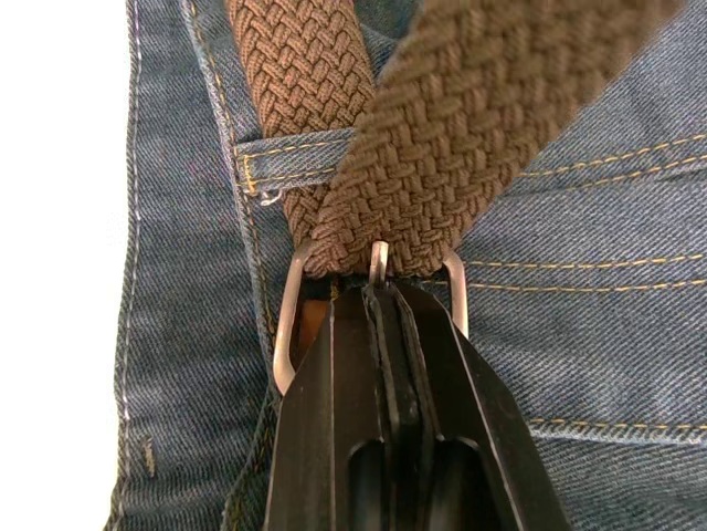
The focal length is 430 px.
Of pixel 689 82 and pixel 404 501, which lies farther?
pixel 689 82

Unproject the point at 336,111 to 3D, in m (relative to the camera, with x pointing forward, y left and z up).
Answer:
(0.103, 0.004, 0.036)

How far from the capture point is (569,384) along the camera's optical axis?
0.090m

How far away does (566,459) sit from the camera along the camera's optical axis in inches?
3.42

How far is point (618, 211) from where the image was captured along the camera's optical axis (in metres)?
0.102

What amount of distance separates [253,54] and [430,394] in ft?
0.287

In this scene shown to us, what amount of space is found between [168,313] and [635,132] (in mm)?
124

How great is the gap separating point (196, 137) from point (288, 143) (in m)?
0.033

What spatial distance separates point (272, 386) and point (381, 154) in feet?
0.176

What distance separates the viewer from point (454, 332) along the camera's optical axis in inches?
2.73

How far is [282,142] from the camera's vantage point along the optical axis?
4.05 inches

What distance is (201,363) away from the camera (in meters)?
0.098

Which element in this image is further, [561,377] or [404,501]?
[561,377]

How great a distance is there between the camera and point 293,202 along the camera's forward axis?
104 mm

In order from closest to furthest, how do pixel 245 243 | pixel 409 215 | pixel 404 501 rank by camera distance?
pixel 404 501 → pixel 409 215 → pixel 245 243

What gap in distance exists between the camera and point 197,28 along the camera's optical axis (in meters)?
0.119

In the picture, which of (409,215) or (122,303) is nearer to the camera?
(409,215)

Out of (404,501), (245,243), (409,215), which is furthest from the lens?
(245,243)

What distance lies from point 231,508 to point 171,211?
0.235 feet

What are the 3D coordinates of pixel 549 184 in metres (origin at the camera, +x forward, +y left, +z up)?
(0.107, -0.048, 0.019)

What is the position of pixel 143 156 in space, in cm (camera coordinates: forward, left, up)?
(11.9, 5.8, 2.9)

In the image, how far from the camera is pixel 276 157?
10.3 cm

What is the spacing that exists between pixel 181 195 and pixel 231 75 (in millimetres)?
34
